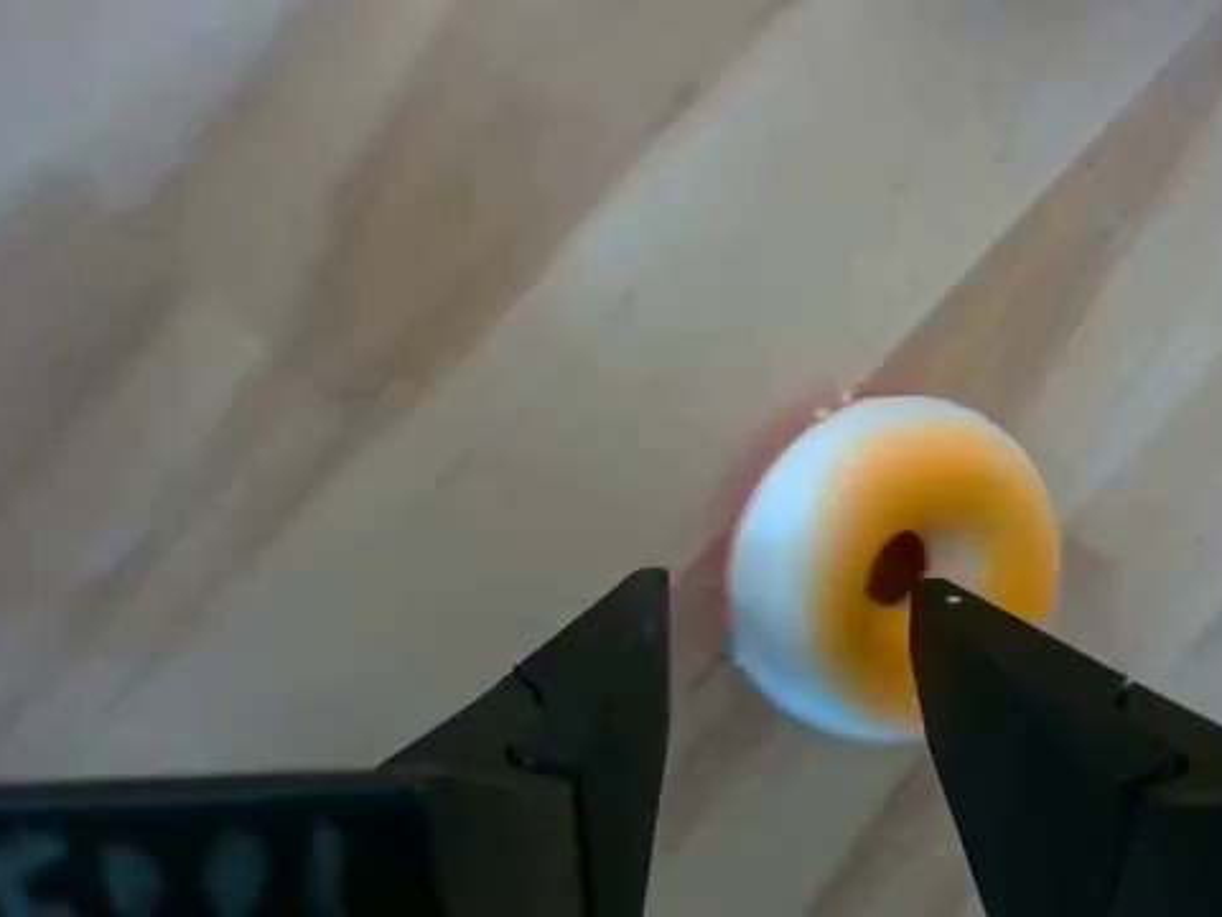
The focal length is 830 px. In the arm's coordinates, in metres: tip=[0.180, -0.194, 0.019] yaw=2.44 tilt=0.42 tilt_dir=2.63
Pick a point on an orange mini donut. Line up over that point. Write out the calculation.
Orange mini donut: at (899, 497)
Spot straight below the gripper: (742, 560)
Gap right in the image: about 0.021 m
Gap up in the image: about 0.010 m
Image right, in the arm's axes = (cos(yaw), sin(yaw)) = (cos(2.44), sin(2.44)) = (-0.764, 0.645)
Image up, in the arm's axes = (-sin(yaw), cos(yaw)) = (-0.645, -0.764)
Move = gap right * image right + gap up * image up = 0.021 * (-0.764, 0.645) + 0.010 * (-0.645, -0.764) = (-0.022, 0.006) m
Target = tip + move = (0.180, -0.194) + (-0.022, 0.006) = (0.158, -0.188) m
Length of the move = sqrt((-0.022)^2 + 0.006^2) = 0.023 m
Lined up before moving (within 0.02 m)? 0.023 >= 0.02, so no
